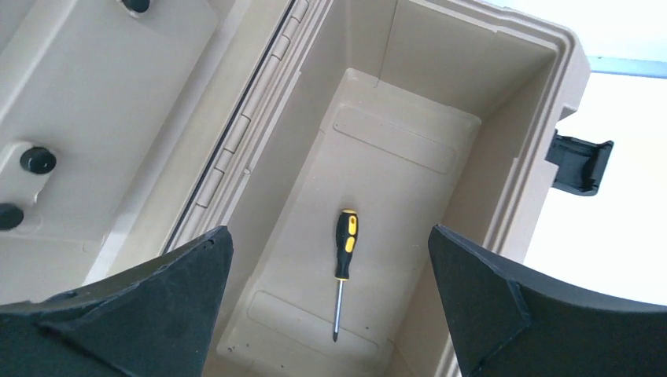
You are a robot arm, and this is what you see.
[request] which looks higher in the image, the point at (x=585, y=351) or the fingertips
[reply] The fingertips.
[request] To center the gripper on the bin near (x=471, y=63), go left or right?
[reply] Right.
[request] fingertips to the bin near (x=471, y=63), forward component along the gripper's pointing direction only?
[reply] Approximately 0.247 m.
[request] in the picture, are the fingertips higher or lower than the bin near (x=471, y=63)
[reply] Lower.
